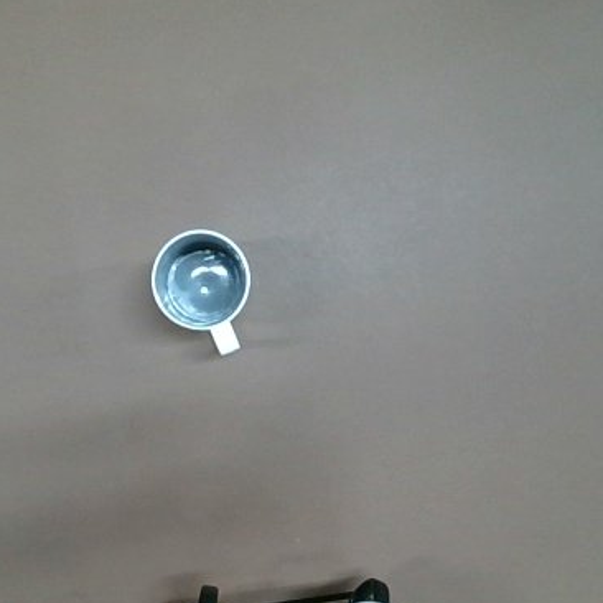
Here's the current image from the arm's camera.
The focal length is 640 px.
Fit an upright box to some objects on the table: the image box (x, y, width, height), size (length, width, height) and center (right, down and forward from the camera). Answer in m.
- white mug with blue interior: [152, 229, 98, 127], [0.100, 0.086, 0.061], [-0.093, -0.011, 0.591] m

